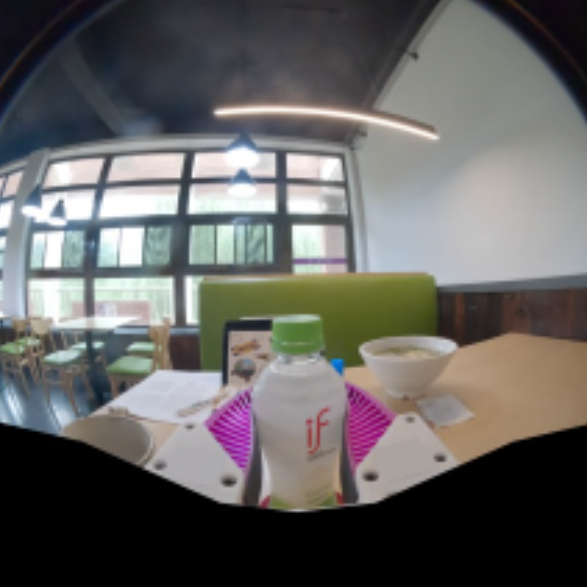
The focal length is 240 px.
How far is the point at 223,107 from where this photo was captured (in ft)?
3.388

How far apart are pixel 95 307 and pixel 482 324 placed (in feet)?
15.158

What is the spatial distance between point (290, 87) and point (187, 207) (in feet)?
7.797

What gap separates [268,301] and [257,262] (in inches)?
91.81

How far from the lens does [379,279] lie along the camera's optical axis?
4.764 feet

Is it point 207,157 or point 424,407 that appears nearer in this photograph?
point 424,407

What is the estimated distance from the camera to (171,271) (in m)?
3.329

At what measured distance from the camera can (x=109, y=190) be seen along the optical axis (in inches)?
115.01

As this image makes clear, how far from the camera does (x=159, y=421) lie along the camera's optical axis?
1.044 ft

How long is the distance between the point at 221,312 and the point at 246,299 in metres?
0.174

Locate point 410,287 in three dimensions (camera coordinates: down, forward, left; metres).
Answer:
(-0.035, 1.441, -0.749)

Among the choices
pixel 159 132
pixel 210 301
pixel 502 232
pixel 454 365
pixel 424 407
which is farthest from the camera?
pixel 159 132

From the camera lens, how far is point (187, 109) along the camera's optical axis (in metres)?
2.603

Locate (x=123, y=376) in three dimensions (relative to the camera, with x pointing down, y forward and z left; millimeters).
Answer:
(769, 1732, 1565)

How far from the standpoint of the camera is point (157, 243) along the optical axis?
10.703 feet

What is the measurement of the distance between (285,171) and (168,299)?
279.5 centimetres

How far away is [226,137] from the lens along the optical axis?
3.355 meters

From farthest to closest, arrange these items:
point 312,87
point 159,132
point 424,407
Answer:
point 159,132
point 312,87
point 424,407

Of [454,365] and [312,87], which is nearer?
[454,365]

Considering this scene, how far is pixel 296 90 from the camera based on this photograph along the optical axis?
2.490 m

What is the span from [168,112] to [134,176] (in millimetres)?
1217

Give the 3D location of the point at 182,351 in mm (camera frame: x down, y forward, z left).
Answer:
(780, 2958, 1488)

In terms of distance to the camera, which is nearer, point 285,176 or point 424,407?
point 424,407
